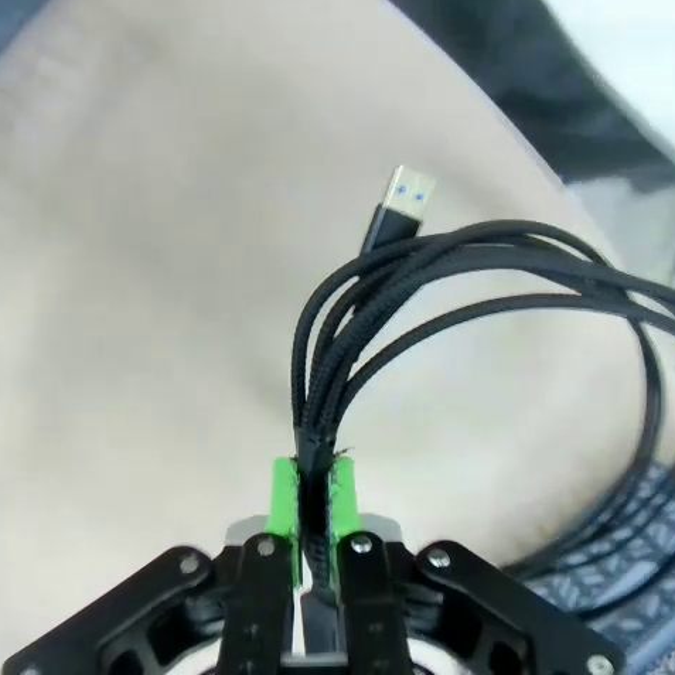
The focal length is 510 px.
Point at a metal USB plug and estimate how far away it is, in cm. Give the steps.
Location: (398, 207)
Endpoints: (376, 207), (420, 223)
Apparent size = √((420 − 376)² + (223 − 207)²) = 47 px
Real size ≈ 1.2 cm
Depth = focal length × real size ÷ apparent size = 510 × 1.2 ÷ 47 = 13.0 cm
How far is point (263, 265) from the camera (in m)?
0.25
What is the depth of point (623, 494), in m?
0.29
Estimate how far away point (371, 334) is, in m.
0.13
